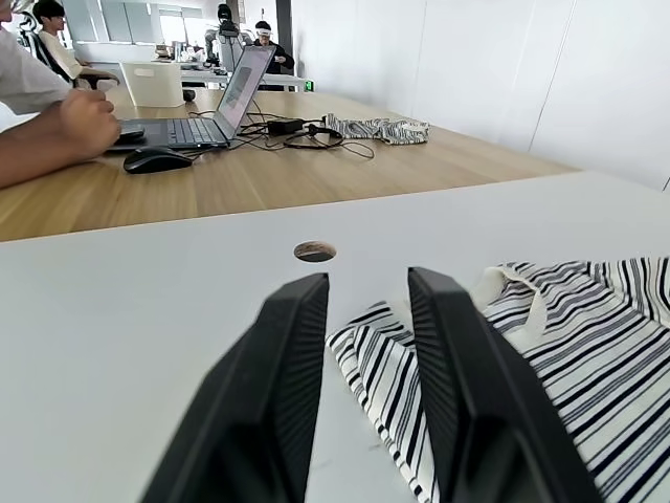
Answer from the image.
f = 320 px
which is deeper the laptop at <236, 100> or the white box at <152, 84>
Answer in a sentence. The more distant is the white box.
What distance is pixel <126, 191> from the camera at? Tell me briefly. 477 millimeters.
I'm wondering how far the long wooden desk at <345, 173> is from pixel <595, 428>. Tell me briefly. Around 549 millimeters.
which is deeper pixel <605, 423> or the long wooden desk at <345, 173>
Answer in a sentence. The long wooden desk at <345, 173> is deeper.
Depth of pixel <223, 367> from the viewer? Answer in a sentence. The camera is 61 millimeters from pixel <223, 367>.
